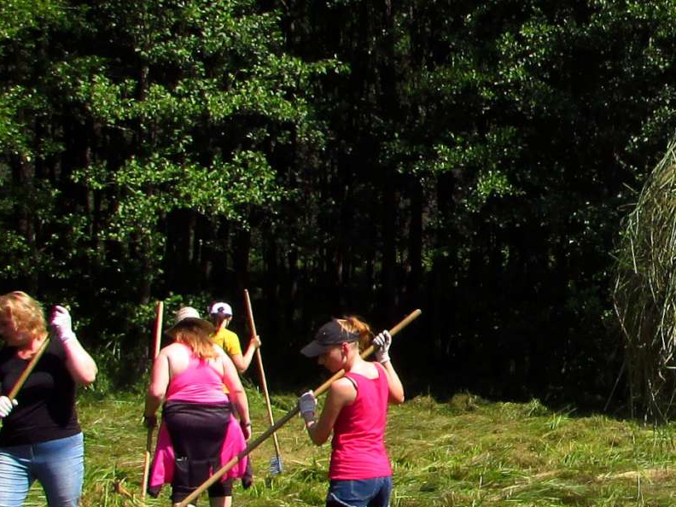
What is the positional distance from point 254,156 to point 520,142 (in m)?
3.55

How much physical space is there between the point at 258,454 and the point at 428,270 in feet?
31.1

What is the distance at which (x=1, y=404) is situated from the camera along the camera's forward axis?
578 cm

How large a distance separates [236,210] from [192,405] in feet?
30.6

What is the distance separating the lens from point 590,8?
1503 cm

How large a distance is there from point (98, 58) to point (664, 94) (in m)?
7.13

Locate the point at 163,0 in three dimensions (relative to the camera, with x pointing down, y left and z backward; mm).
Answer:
(-3186, 2180, -15602)

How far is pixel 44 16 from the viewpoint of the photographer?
15.5 meters

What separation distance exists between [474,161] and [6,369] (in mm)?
9728

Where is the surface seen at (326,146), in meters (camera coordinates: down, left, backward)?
(-1.63, 0.16, -18.53)

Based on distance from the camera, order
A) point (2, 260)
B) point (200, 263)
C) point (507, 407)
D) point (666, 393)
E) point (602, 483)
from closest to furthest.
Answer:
point (666, 393)
point (602, 483)
point (507, 407)
point (2, 260)
point (200, 263)

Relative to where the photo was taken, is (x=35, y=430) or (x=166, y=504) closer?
(x=35, y=430)

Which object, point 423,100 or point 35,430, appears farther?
point 423,100

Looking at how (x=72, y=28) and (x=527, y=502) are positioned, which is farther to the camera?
(x=72, y=28)

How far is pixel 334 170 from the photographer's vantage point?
19.8 metres

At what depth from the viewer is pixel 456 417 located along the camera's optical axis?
1360 cm

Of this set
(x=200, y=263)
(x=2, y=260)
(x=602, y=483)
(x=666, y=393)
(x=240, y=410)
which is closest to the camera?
(x=666, y=393)

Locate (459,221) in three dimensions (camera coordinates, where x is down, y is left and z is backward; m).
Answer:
(-0.42, -1.62, -15.81)

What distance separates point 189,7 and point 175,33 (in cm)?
61

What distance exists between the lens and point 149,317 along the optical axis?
15235mm

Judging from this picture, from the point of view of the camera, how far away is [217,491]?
726 cm

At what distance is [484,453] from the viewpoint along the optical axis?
10.6 meters

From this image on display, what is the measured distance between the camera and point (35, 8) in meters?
14.9
